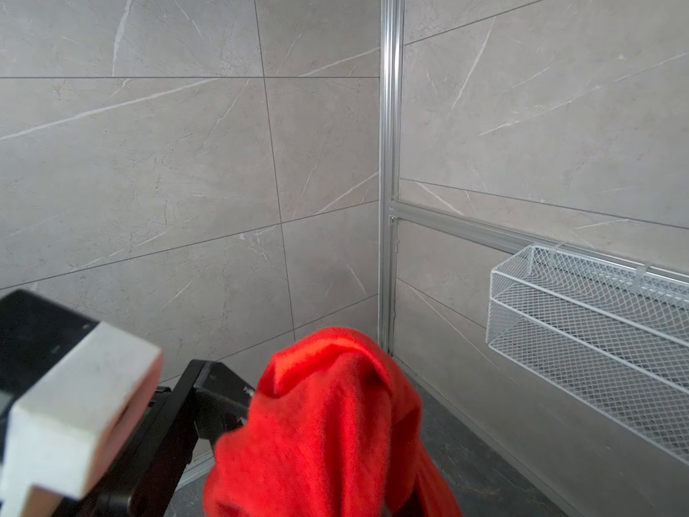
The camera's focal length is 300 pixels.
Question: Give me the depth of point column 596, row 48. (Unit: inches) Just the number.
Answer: 15.4

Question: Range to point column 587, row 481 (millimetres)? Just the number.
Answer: 530

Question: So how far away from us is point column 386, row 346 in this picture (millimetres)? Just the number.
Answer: 909

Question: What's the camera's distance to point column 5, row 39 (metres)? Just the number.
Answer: 0.351

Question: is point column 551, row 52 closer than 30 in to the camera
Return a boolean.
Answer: true

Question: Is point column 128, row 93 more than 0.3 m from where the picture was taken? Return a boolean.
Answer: true

